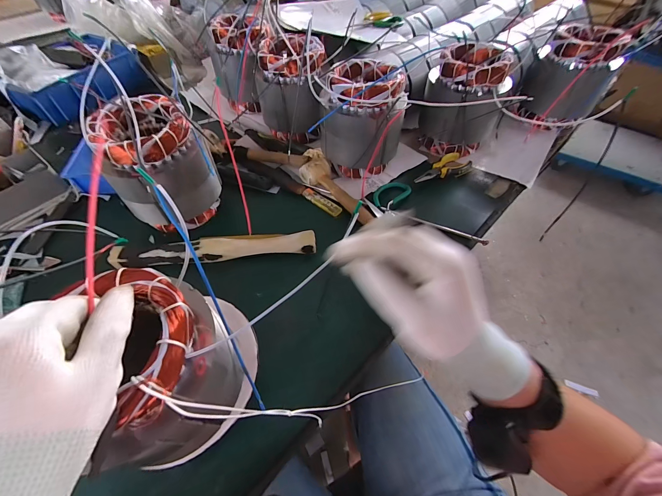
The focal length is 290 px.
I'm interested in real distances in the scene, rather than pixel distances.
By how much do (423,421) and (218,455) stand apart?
35.5 centimetres

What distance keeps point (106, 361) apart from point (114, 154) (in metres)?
0.335

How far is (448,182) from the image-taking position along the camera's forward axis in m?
0.612

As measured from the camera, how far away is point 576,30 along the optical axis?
0.658 m

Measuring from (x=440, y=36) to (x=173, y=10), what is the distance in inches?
32.81

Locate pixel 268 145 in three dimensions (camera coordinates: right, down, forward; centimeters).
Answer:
(-14.6, -24.0, 67.5)

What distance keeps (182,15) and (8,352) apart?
1131 mm

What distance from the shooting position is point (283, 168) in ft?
2.048

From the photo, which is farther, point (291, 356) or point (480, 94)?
point (480, 94)

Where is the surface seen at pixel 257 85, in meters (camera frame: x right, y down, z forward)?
(-0.153, -0.341, 0.607)

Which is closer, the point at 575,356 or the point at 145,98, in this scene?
the point at 145,98

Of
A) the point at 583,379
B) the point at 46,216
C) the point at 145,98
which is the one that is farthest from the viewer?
the point at 583,379

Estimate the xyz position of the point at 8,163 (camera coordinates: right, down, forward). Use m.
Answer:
(-0.573, -0.150, 0.515)

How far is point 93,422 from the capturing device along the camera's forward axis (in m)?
0.164

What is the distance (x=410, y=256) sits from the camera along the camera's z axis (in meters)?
0.202

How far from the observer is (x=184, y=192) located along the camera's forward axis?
47.9 centimetres

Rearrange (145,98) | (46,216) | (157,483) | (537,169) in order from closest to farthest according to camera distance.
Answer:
(157,483), (145,98), (46,216), (537,169)

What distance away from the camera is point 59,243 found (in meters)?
0.524

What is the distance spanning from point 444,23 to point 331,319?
0.946 m

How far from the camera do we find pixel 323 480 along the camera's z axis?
912 mm

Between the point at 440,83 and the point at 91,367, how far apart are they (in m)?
0.687

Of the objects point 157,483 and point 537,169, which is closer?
point 157,483

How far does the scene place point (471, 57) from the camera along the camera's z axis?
1.976 feet
